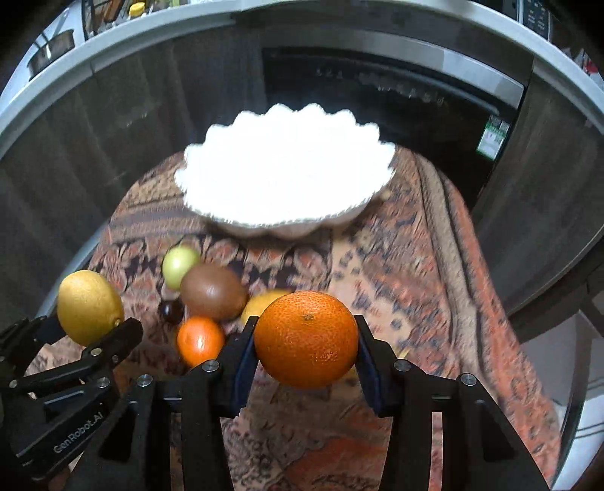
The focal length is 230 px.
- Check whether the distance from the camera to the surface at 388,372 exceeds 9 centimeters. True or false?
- false
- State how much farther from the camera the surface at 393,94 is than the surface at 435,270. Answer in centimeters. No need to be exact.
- around 12 centimeters
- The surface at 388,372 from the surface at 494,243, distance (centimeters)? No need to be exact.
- around 57 centimeters
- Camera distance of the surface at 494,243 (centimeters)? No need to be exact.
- around 43 centimeters
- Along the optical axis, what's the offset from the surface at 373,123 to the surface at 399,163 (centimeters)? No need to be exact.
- around -9 centimeters
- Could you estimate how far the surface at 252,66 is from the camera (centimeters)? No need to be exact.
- around 45 centimeters
